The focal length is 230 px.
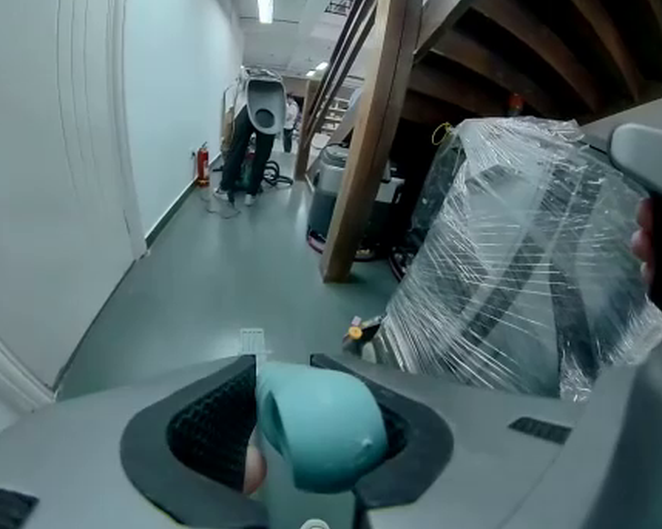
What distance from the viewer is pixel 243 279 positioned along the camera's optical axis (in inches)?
53.00

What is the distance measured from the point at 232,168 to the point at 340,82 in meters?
1.238

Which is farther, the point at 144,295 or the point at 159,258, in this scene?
the point at 159,258

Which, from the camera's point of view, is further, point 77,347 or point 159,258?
point 159,258

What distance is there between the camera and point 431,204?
79.7 cm

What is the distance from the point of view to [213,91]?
2128 millimetres

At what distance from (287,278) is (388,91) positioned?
116.1 centimetres

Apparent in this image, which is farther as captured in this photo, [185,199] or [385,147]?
[185,199]

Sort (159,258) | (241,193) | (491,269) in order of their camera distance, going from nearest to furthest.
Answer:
(491,269) < (159,258) < (241,193)

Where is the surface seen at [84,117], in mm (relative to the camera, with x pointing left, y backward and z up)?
(955, -491, 584)

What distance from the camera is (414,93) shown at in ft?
3.742

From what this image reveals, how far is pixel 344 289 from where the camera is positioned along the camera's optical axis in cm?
150.5

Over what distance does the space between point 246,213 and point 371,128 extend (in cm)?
143.6

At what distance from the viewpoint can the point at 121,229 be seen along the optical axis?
3.134 feet

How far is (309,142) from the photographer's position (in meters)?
2.732

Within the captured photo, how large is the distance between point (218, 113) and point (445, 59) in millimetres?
2883

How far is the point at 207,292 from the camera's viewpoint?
1190 millimetres

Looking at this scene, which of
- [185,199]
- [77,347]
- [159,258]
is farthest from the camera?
[185,199]

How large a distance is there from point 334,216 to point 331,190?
0.260m

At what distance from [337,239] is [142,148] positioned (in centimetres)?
132.5

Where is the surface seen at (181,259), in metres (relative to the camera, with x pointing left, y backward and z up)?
(0.977, -1.326, 0.018)

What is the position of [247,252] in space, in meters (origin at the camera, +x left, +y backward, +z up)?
(0.588, -1.574, 0.084)

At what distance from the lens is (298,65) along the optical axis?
347.2 cm
